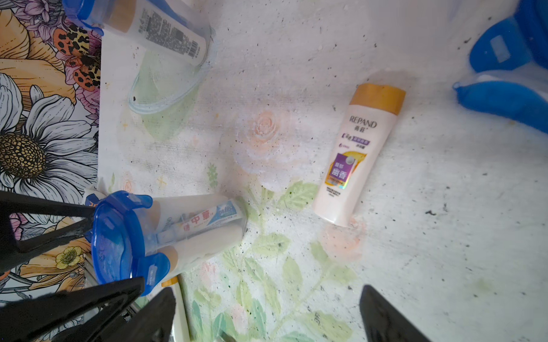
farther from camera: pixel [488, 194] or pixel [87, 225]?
pixel [87, 225]
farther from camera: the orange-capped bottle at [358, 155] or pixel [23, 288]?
pixel [23, 288]
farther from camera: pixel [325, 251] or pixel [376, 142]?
pixel [325, 251]
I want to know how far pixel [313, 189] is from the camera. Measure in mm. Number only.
229
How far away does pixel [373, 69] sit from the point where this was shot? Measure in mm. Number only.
200
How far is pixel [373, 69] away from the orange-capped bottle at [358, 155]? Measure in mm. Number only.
82
